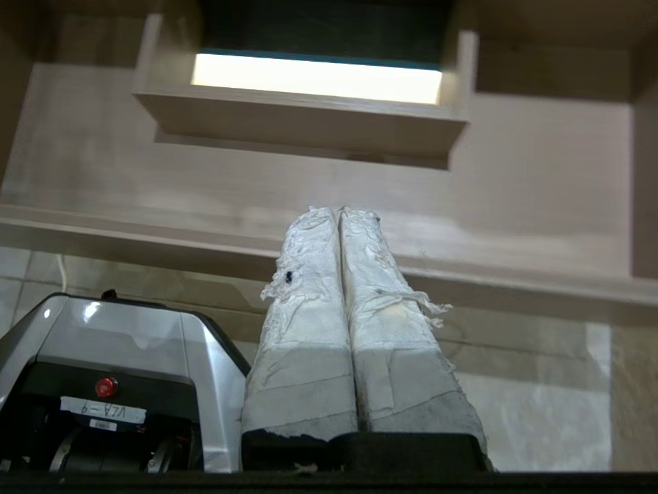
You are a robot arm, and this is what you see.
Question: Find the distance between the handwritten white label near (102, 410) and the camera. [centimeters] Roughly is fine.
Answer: The depth is 58 cm.

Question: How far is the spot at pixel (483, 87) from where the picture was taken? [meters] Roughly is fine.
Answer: Around 0.65 m.

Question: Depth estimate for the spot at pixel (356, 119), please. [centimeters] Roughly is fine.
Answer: The camera is 53 cm from the spot at pixel (356, 119).

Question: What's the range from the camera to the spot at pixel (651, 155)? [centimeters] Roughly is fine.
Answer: That's 58 cm.

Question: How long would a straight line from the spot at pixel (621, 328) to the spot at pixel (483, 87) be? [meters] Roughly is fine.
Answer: About 0.47 m apart.

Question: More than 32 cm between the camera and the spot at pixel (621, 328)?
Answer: yep

